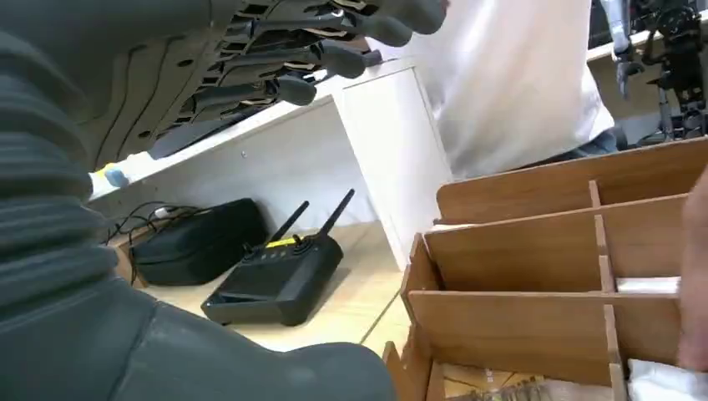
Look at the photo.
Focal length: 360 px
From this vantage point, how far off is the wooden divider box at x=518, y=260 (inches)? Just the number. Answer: 8.3
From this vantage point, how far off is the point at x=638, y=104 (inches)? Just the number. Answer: 83.2
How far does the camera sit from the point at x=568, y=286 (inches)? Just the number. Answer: 8.1
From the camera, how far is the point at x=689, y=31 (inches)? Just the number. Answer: 58.4
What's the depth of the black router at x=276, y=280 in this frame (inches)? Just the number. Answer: 17.7
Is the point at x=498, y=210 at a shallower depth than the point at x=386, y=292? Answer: yes
